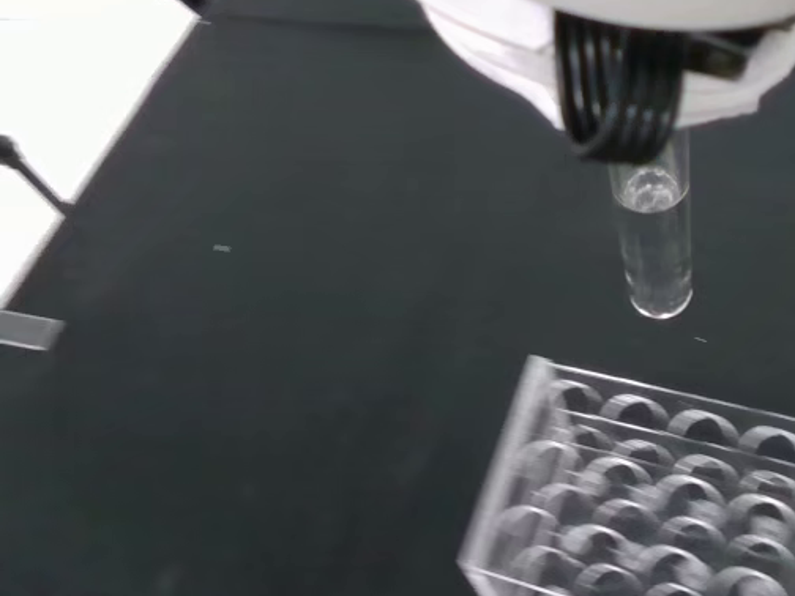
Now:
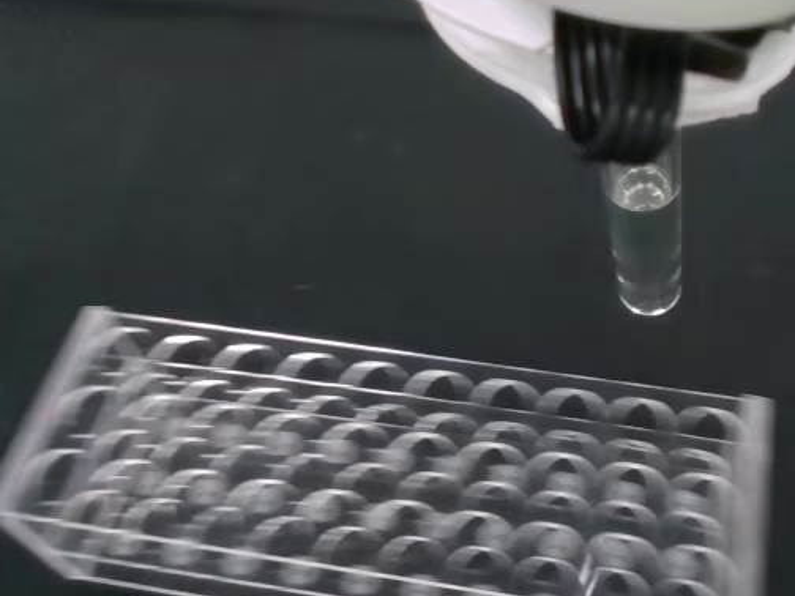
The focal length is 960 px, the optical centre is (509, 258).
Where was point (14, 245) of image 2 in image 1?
[425, 281]
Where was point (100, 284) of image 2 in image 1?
[508, 326]
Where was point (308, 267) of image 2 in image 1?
[718, 322]
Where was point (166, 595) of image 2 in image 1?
out of view
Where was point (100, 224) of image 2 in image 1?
[504, 265]
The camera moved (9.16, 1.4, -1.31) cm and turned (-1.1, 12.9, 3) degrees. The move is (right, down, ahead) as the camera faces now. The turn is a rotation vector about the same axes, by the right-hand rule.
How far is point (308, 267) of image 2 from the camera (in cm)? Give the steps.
Same point in image 1: (718, 322)
Lens distortion: small
With the camera's turn undone = (718, 322) rotated by (1.1, -12.9, -3) degrees = (501, 297)
Shift in x = 501 - 308 = 193 px
Pixels from centre = 501 - 509 = -8 px
Depth = (focal length × move right - pixels from centre × move ahead) / shift = (960 × 9.16 - (-8) × (-1.31)) / 193 = (8793.6 - 10.48) / 193 = 8783.12 / 193 = 45.5 cm
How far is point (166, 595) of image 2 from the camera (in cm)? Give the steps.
Same point in image 1: out of view, so can't triangulate
Depth ≈ 37.1 cm
